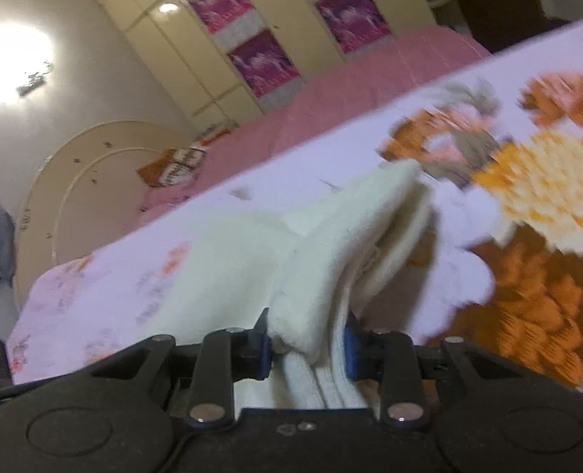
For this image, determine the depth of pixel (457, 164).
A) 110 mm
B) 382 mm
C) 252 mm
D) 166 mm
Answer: C
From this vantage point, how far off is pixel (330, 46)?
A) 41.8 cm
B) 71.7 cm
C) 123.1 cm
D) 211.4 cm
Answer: D
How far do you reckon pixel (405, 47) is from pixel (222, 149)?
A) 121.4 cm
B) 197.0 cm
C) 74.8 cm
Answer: A
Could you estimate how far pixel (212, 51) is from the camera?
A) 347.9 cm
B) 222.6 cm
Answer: B
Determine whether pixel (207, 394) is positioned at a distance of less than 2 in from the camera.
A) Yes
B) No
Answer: B
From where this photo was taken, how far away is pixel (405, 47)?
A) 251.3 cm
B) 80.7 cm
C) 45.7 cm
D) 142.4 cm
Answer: D
